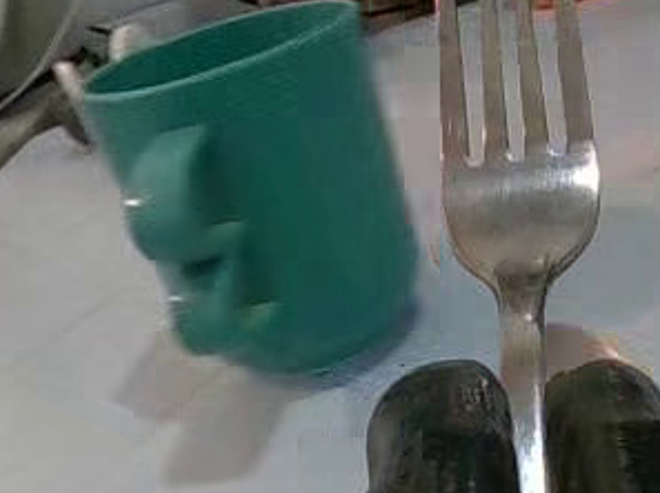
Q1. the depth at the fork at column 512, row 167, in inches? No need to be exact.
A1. The depth is 5 inches.

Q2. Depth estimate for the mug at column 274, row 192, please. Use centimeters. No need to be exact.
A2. Somewhere near 22 centimeters.

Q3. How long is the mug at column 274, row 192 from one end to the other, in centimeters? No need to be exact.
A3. close to 11 centimeters

